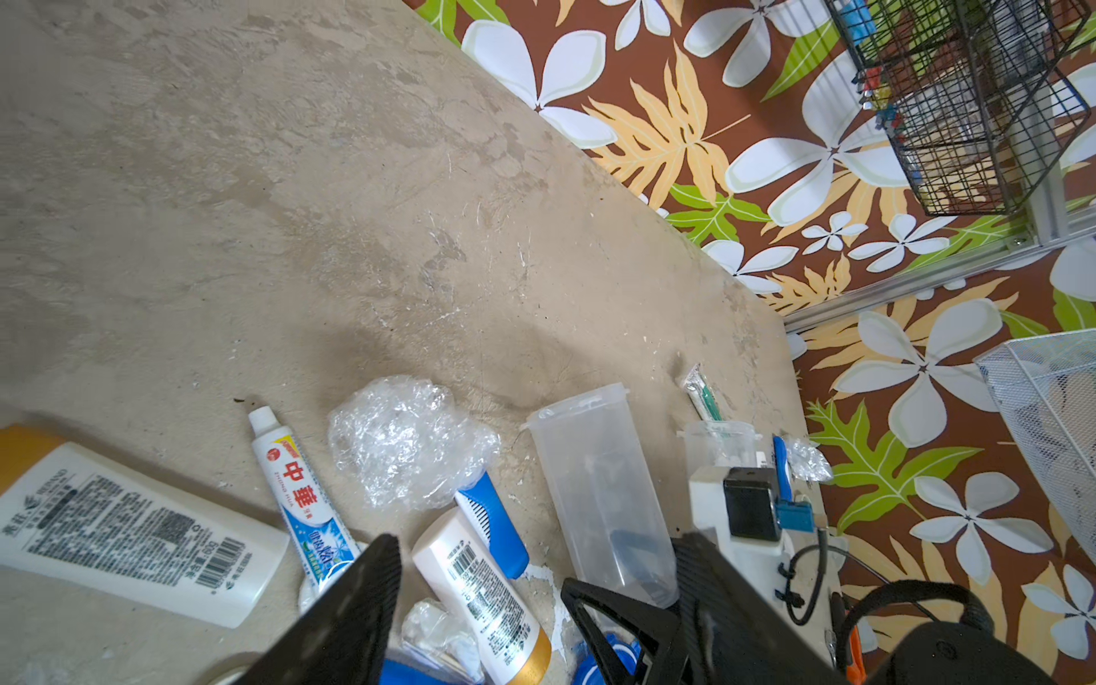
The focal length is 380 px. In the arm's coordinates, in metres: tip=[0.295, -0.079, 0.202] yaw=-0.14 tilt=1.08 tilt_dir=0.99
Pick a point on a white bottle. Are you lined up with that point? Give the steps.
White bottle: at (97, 526)
Going straight down, the gripper lands at: (346, 547)
Gap right in the picture ≈ -0.104 m
Gap up in the picture ≈ 0.010 m
Picture right, in the arm's axes = (cos(yaw), sin(yaw)) = (cos(-0.14), sin(-0.14)) = (0.990, -0.140)
Picture up, in the arm's axes = (-sin(yaw), cos(yaw)) = (0.140, 0.990)
Move = gap right × picture right + gap up × picture up = -0.104 × (0.990, -0.140) + 0.010 × (0.140, 0.990) = (-0.102, 0.024) m
Target = tip + move = (0.295, -0.079) + (-0.102, 0.024) = (0.193, -0.055) m
Distance to move = √((-0.102)² + 0.024²) = 0.105 m
Lined up (within 0.02 m)? 0.105 ≥ 0.02, so no
